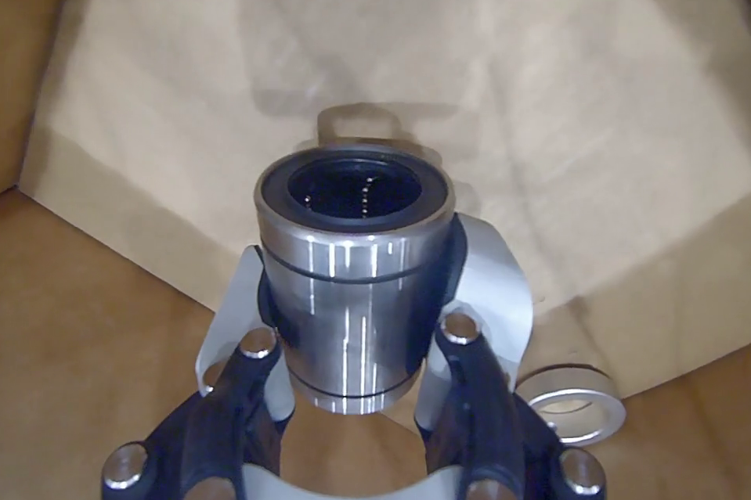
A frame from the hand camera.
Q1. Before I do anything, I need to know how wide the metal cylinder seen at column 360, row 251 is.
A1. 5 centimeters, roughly.

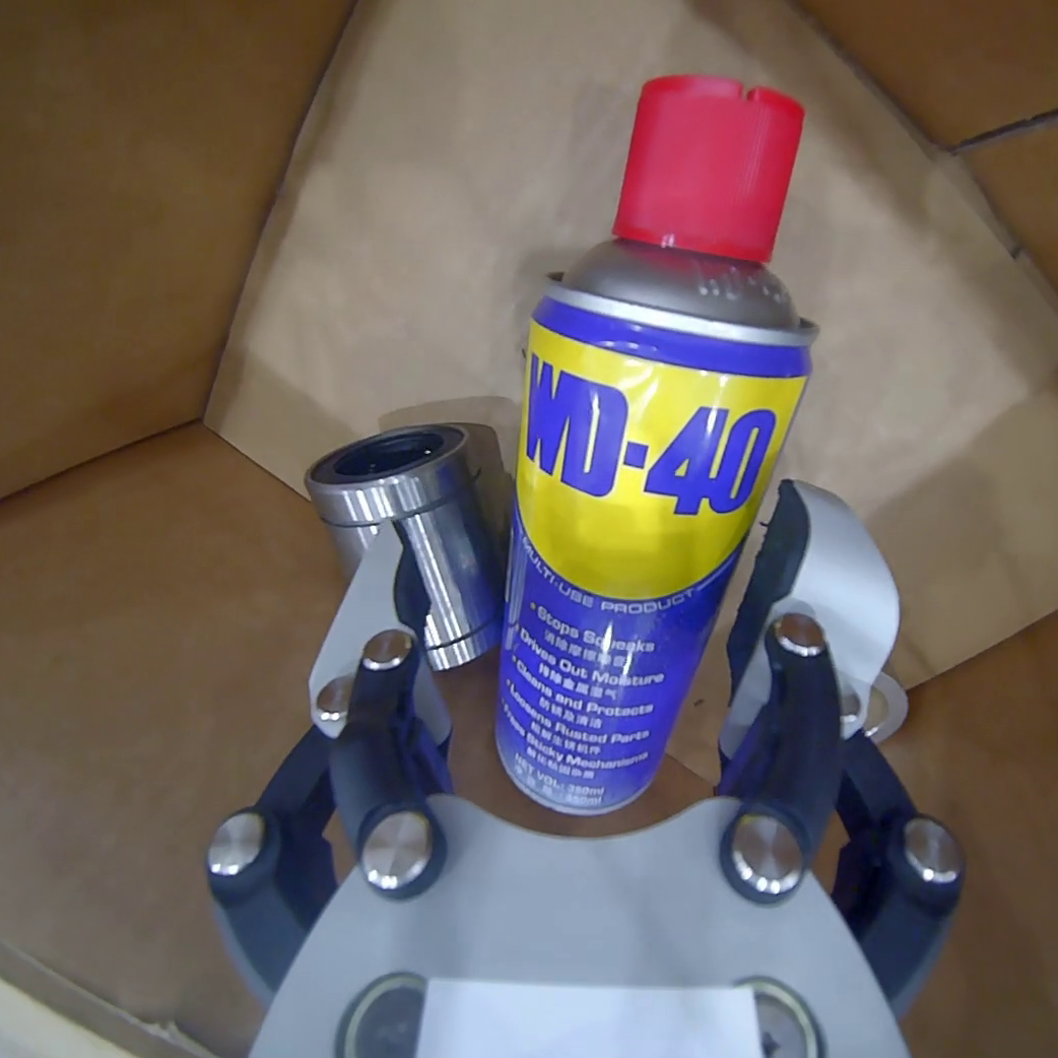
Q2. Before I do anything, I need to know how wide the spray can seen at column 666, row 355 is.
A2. 6 centimeters, roughly.

